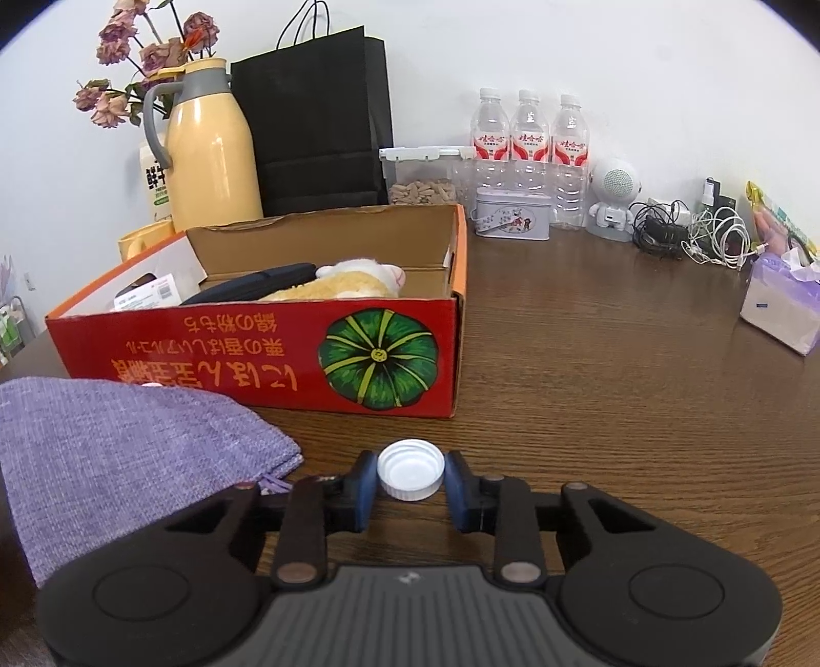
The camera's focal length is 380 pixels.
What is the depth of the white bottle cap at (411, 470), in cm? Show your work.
Actual span ~ 2.4 cm
Opposite edges: (411, 438), (411, 502)
Apparent span = 502 - 438 = 64 px
Depth = focal length * actual span / apparent span = 380 * 2.4 / 64 = 14.2 cm
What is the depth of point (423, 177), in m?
0.477
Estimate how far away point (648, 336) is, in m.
0.271
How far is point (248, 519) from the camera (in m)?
0.077
